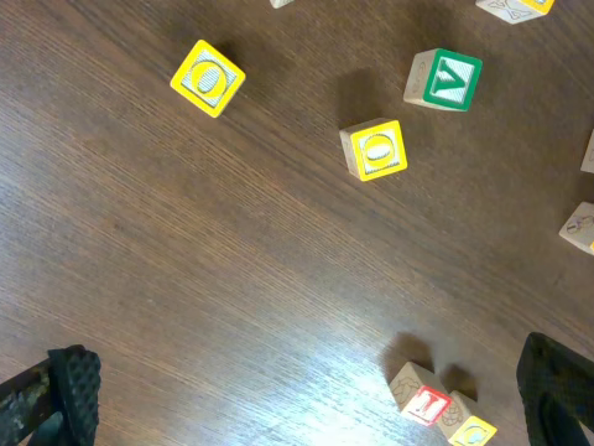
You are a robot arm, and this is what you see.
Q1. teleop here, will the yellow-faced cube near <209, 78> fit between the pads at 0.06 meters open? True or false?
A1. True

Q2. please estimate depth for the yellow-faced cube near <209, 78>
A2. ~0.218 meters

